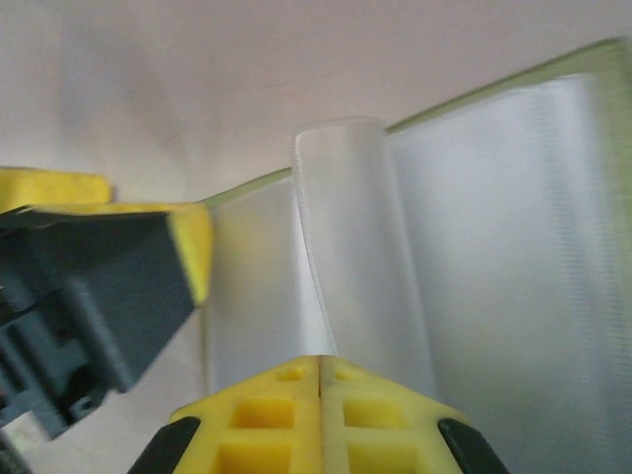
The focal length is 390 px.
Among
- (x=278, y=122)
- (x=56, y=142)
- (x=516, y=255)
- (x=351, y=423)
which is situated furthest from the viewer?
(x=56, y=142)

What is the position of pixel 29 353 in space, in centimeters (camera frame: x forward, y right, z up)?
(10.5, -7.8, -3.2)

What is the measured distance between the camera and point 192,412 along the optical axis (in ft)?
0.22

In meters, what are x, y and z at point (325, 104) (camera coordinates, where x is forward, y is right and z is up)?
(0.134, 0.004, 0.046)

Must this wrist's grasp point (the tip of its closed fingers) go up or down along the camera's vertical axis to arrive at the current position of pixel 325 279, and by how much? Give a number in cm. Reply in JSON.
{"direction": "up", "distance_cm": 2.0}

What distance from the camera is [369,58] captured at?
12.4cm

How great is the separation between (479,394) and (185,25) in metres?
0.20

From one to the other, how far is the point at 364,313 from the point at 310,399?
0.158ft

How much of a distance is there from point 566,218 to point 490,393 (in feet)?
0.16

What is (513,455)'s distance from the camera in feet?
0.32

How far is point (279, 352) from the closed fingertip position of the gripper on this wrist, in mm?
52

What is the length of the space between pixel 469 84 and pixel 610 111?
0.110 feet

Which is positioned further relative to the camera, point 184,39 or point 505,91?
point 184,39

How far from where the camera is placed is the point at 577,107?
0.09 meters

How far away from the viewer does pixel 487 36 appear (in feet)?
0.34

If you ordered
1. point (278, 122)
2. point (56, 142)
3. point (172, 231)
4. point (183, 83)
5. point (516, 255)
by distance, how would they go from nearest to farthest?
point (516, 255), point (172, 231), point (278, 122), point (183, 83), point (56, 142)

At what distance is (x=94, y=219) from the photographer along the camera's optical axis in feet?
0.35

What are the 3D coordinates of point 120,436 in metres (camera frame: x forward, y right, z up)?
(0.220, -0.111, -0.114)

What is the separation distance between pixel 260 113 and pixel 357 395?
11.7cm

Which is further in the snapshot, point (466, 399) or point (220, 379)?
point (220, 379)

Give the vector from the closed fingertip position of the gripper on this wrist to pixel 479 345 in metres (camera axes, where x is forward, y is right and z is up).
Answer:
(0.008, 0.042, 0.005)

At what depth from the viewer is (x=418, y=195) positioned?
0.369ft

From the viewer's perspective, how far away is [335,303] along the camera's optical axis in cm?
12.1

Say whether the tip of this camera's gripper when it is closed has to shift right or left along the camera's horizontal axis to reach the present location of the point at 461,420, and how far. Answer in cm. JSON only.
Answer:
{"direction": "right", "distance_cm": 2.3}

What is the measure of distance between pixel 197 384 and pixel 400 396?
5.17 inches

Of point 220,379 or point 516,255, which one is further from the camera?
point 220,379

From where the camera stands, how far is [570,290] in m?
0.09
